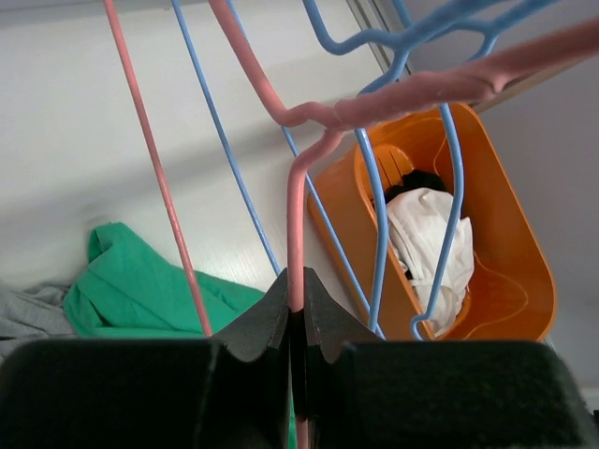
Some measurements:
is the spot at pixel (38, 23) further away than 20 centimeters from cam
Yes or no?
yes

What distance is the spot at pixel (585, 212) from the camera at in centimeters? No need to be exact.
62

What distance separates the spot at pixel (546, 192) from the camera in centimeters? No need to be exact.
65

Need depth of the spot at pixel (88, 309) from the camera. Measure in centimeters. No need to be exact.
37

distance camera the spot at pixel (466, 410)
Measure in centimeters. No need to be exact.
3

What's the length of the vector from the spot at pixel (38, 23) to the spot at pixel (92, 62) in centimeters? No need to be exact.
7

Give the depth of the spot at pixel (92, 62) relative to the camera. Measure in centimeters. No need to be exact.
48

